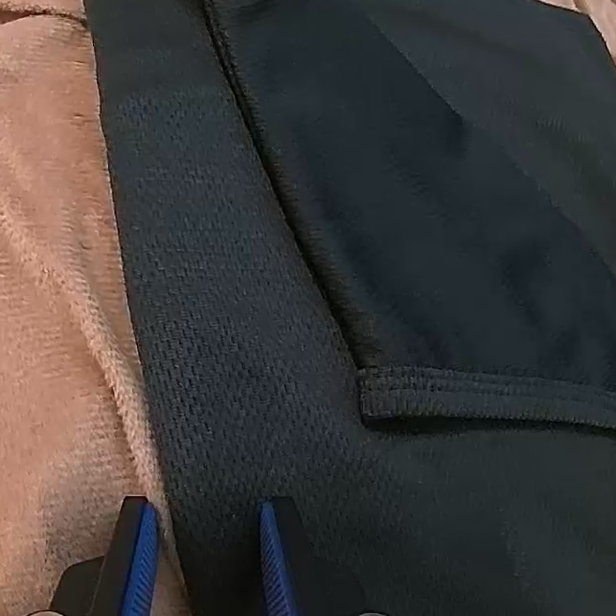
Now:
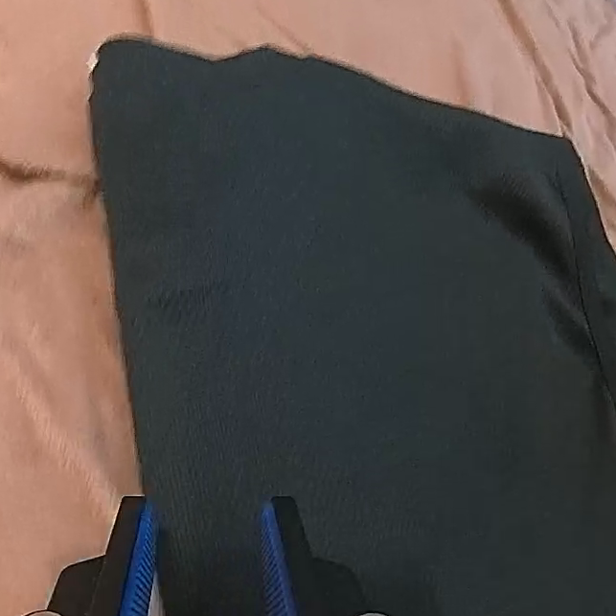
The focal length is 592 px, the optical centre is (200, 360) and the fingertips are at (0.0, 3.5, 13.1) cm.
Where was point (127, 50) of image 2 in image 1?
out of view
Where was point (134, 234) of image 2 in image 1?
[121, 55]
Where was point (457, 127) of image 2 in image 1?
out of view
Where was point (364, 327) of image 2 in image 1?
[379, 158]
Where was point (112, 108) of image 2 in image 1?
out of view
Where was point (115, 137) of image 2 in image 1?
out of view
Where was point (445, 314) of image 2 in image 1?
[469, 158]
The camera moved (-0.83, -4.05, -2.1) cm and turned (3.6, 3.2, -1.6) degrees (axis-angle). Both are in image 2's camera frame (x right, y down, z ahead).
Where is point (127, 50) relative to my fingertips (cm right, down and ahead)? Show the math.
Match in image 1: out of view, so can't triangulate
Depth by eye ≈ 19.5 cm
Right of the camera ≈ -2.7 cm
Down from the camera ≈ -11.4 cm
Offset = (right, down, depth) − fingertips = (-2.7, -11.4, 19.5) − (0.0, 3.5, 13.1) = (-2.7, -14.9, 6.4) cm
Is that point where the fingertips would close? no
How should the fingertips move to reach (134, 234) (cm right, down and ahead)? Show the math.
Match in image 1: (121, 55)
Lens distortion: too large to triangulate
Depth by eye ≈ 17.7 cm
Right of the camera = (x − centre x) × depth ÷ focal length = (134 − 200) × 17.7 ÷ 592 = -2.0 cm
Down from the camera = (y − centre y) × depth ÷ focal length = (234 − 360) × 17.7 ÷ 592 = -3.8 cm
Offset = (right, down, depth) − fingertips = (-2.0, -3.8, 17.7) − (0.0, 3.5, 13.1) = (-2.0, -7.3, 4.6) cm
Is that point where the fingertips would close? no
